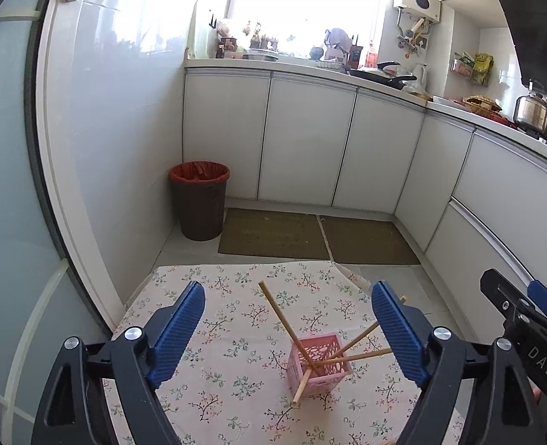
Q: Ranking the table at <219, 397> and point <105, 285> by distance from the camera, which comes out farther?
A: Point <105, 285> is further.
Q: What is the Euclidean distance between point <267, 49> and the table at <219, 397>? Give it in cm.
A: Around 174.8cm, point to point.
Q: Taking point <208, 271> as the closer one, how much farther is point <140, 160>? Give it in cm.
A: Point <140, 160> is farther by 16.0cm.
